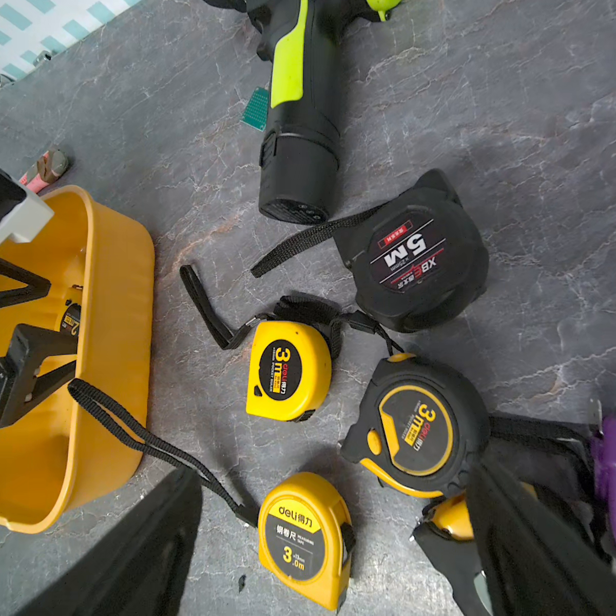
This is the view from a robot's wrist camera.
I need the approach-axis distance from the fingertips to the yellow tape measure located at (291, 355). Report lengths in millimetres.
Approx. 115 millimetres.
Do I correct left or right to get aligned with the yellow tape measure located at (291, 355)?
Left.
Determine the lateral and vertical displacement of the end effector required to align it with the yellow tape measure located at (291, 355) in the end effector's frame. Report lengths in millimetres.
Left by 28 millimetres, down by 37 millimetres.
